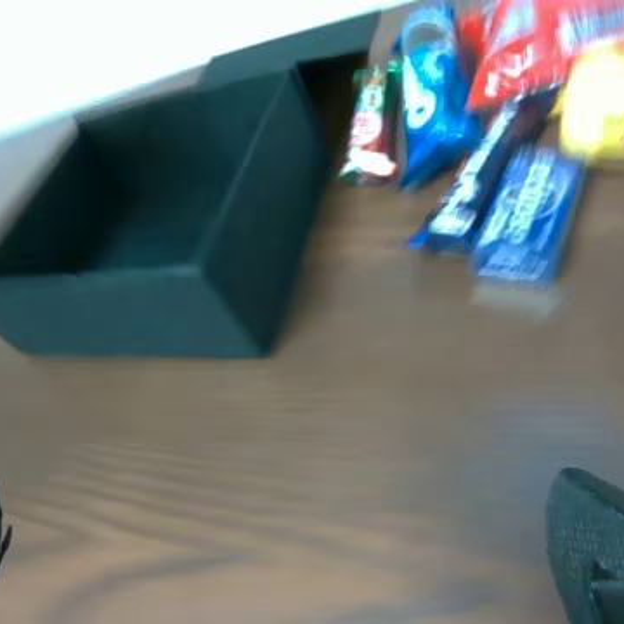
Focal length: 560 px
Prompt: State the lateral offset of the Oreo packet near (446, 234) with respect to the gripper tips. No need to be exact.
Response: Right 95 mm

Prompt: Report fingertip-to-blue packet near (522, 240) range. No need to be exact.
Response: 225 mm

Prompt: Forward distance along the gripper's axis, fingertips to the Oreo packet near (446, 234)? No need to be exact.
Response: 218 mm

